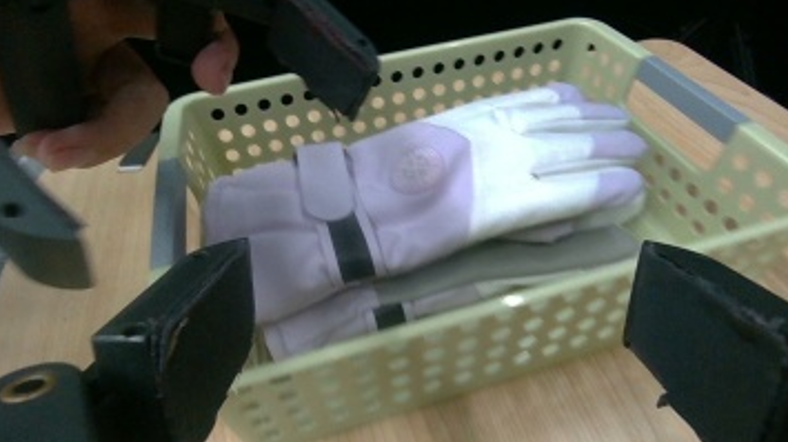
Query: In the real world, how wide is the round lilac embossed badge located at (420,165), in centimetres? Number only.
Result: 2.8
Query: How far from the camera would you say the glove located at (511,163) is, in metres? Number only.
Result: 0.249
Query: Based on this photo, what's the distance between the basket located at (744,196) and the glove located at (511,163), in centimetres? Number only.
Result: 12.1
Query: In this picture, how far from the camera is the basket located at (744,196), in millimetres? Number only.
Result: 246
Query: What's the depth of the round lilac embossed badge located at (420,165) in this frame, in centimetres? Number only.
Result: 25.3
